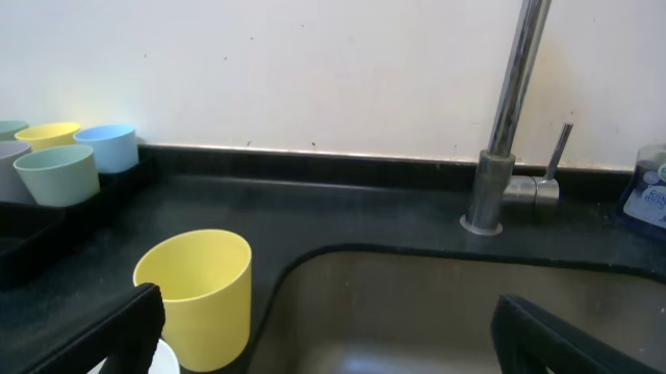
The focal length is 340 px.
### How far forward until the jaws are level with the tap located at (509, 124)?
26.4 centimeters.

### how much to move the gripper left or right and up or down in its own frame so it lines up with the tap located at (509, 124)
17.5 centimeters to the right / 3.0 centimeters down.

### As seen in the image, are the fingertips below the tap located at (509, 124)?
Yes.

